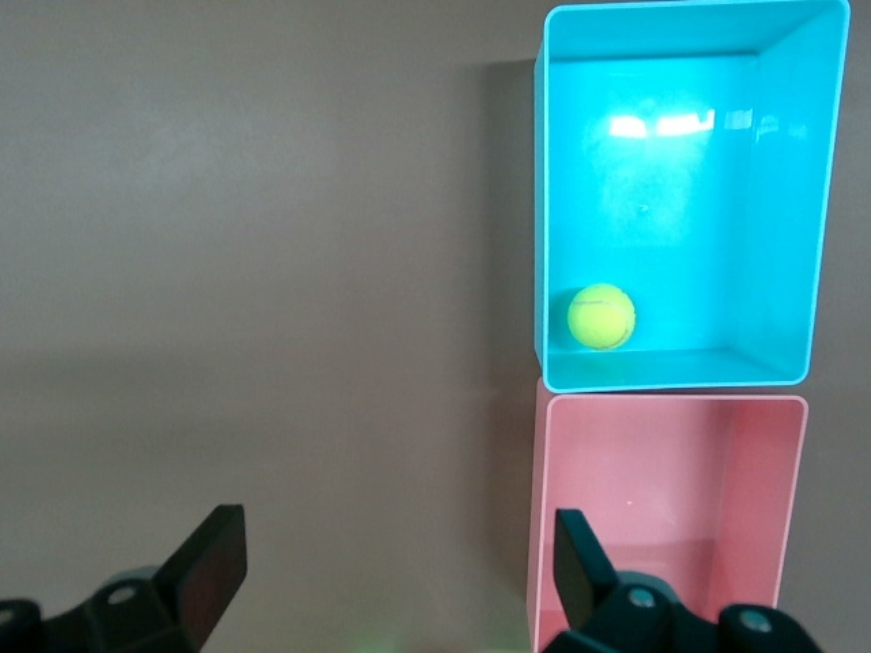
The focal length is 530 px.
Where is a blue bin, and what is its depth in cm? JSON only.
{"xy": [817, 203], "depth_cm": 44.4}
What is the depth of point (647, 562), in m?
0.622
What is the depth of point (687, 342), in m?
0.568
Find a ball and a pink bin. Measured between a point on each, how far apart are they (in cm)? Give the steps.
Ball: pixel (600, 316), depth ≈ 50.4 cm
Pink bin: pixel (762, 408), depth ≈ 53.6 cm
Difference across the image ≈ 20.1 cm
Depth difference = 53.6 - 50.4 = 3.2 cm
Straight-line distance = √(difference across the image² + depth difference²) = √(20.1² + 3.2²) = 20.4 cm
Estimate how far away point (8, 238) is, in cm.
54.7
